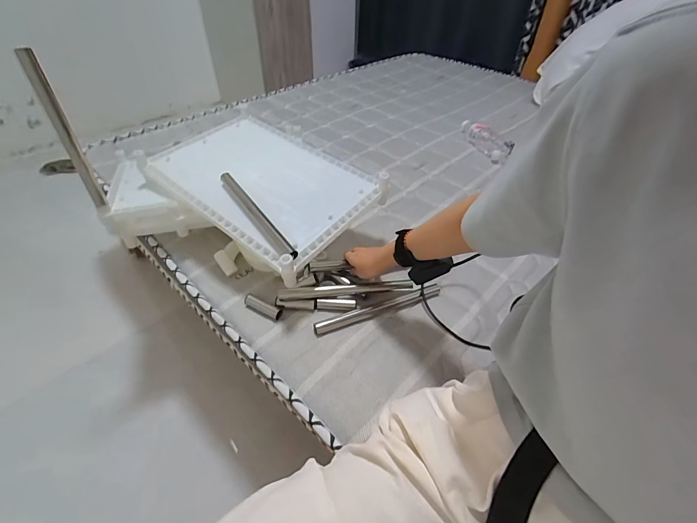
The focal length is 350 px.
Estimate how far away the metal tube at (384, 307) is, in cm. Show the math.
Edges: (313, 331), (440, 287)
Physical span: about 24.9 cm
Apparent span = sqrt((440 - 313)^2 + (331 - 287)^2) = 134 px
Depth = focal length * physical span / apparent span = 350 * 24.9 / 134 = 65.0 cm
